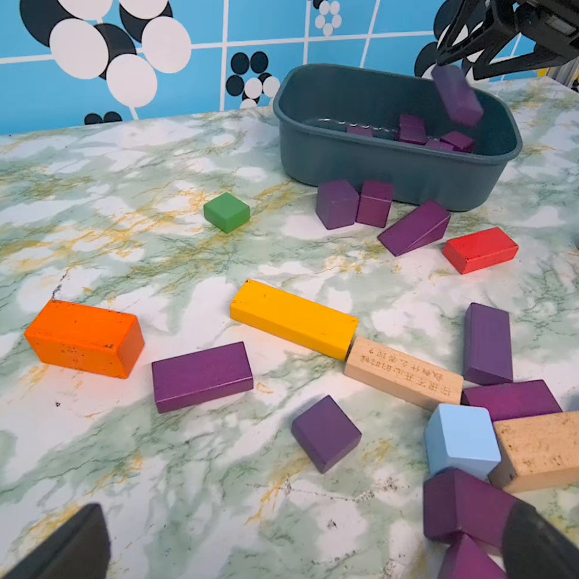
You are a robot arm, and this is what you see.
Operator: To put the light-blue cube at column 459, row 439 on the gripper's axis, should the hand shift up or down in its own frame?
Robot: down
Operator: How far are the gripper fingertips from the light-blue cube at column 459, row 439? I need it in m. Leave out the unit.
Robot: 0.158
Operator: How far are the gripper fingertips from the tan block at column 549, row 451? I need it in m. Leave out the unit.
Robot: 0.192
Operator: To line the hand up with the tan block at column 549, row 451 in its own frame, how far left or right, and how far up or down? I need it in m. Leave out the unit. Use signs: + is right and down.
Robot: (0.139, 0.086)
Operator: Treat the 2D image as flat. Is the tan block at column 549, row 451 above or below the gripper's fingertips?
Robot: above
